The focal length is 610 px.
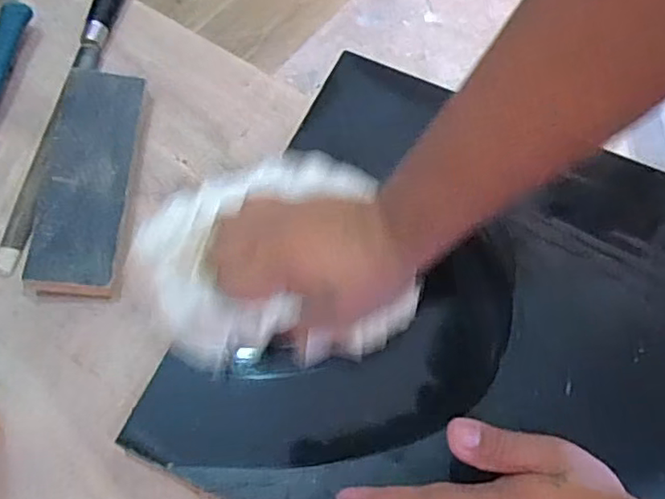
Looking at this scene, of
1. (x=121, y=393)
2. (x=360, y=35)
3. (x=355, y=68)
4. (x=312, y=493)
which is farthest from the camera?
(x=360, y=35)

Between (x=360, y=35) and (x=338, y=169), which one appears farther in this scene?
(x=360, y=35)

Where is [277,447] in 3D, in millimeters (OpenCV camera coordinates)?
(-35, 125, 387)

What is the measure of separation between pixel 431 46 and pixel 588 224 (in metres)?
0.84

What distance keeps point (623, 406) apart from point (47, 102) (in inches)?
19.58

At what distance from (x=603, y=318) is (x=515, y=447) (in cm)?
14.0

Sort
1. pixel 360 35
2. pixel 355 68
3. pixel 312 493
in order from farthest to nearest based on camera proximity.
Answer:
1. pixel 360 35
2. pixel 355 68
3. pixel 312 493

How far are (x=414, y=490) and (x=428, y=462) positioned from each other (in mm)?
46

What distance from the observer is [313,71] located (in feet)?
3.76

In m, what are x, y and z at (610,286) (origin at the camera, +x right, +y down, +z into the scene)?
(0.194, 0.026, 0.427)

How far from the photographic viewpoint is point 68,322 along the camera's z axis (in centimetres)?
42.9

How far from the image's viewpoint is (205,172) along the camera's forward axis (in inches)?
18.80

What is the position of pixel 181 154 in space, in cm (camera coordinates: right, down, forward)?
(-12.0, -7.5, 48.5)

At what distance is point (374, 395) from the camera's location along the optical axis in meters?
0.41

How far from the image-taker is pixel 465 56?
117.4 cm

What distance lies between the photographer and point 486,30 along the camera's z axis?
3.934 ft

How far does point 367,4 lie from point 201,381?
39.80 inches

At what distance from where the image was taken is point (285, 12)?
4.005ft

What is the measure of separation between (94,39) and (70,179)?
141 mm

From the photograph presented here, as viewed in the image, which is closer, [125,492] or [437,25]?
[125,492]

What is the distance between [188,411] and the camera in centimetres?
39.2

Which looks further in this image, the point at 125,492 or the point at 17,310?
the point at 17,310

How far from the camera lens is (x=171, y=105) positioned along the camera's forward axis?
19.82 inches
